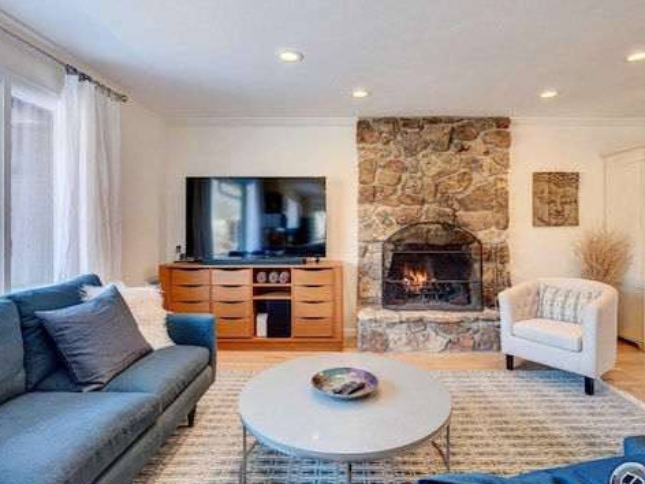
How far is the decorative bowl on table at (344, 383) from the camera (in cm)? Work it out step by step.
Endpoints: (311, 380), (378, 385)
True size ≈ 33.4 cm
Apparent size = √((378 − 311)² + (385 − 380)²) = 67 px
Focal length ≈ 340 px
Depth = focal length × true size / apparent size = 340 × 33.4 / 67 = 169.5 cm
